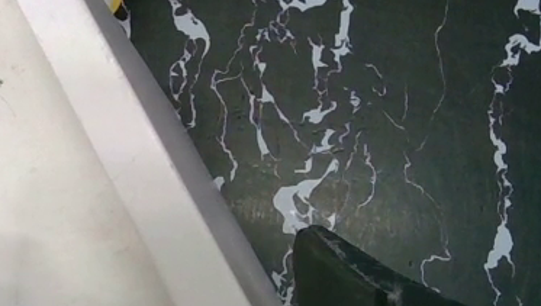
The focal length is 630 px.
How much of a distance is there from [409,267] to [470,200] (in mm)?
56

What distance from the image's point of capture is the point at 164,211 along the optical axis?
12.7 cm

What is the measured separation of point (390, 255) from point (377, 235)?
1.5cm

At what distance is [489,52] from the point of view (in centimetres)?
42.7

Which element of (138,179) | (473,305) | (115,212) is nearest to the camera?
(138,179)

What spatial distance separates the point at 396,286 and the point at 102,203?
8.2 centimetres

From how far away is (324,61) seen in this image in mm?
424

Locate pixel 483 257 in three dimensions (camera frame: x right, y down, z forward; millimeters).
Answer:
(127, 64, 411)

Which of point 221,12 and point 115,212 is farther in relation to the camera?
point 221,12

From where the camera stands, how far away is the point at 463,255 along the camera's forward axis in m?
0.410

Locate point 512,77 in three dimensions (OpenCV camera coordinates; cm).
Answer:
(14.8, -4.7, 42.6)

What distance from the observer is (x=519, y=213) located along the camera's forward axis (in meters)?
0.415

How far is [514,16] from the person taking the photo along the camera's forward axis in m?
0.431

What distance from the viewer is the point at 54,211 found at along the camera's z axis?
0.158m

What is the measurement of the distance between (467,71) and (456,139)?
4.4 centimetres

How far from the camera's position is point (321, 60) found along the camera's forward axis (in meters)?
0.424

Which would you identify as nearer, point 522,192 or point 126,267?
point 126,267

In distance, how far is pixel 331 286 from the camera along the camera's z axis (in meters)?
0.118

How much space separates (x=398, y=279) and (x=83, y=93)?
72 millimetres

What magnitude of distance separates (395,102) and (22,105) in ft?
0.982

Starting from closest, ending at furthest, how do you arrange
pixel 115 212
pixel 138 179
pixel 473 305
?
pixel 138 179
pixel 115 212
pixel 473 305

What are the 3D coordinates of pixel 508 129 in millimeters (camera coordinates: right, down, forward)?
(144, -14, 421)

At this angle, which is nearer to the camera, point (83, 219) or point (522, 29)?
point (83, 219)
